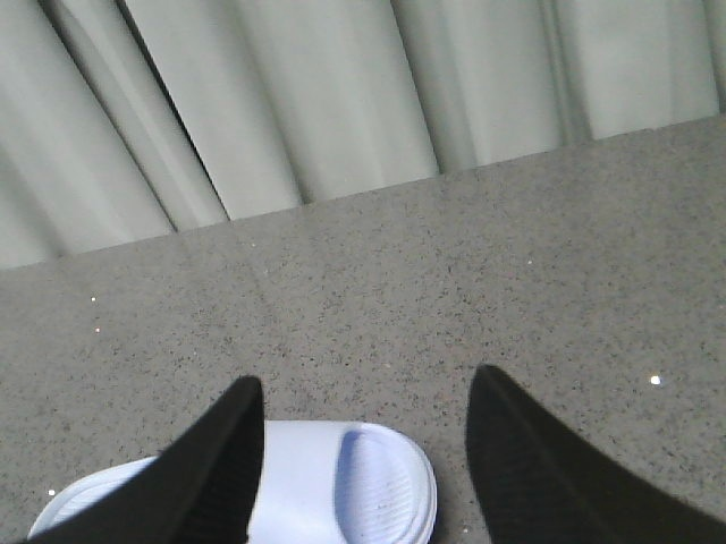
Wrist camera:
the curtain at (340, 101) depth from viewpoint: 62 centimeters
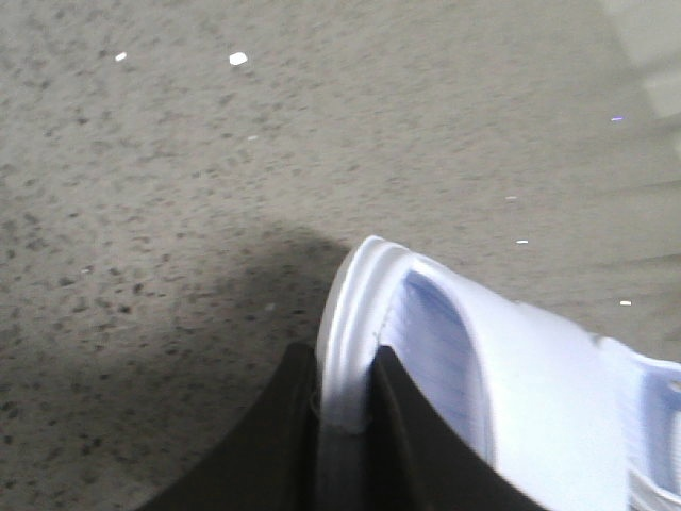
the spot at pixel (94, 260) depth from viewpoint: 14 centimeters
